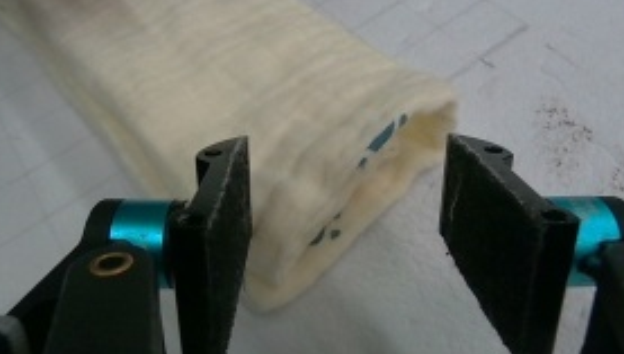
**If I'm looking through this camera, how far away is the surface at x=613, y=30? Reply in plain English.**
The distance between the lens and the surface at x=613, y=30 is 16.8 cm.

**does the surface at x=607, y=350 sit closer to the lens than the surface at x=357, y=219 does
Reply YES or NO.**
YES

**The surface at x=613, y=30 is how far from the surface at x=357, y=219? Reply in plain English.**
The vector from the surface at x=357, y=219 to the surface at x=613, y=30 has a length of 11.5 cm.

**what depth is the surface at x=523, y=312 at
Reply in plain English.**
The distance between the lens and the surface at x=523, y=312 is 7.3 cm.

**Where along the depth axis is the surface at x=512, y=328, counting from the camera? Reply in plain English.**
Seen from the camera, the surface at x=512, y=328 lies at a depth of 7.7 cm.

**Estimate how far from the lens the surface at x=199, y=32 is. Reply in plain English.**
The range from the camera to the surface at x=199, y=32 is 13.9 cm.

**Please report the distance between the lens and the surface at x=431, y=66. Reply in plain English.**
The surface at x=431, y=66 is at a depth of 16.5 cm.

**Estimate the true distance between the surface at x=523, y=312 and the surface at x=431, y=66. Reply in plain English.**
The segment joining the surface at x=523, y=312 and the surface at x=431, y=66 has a length of 10.8 cm.

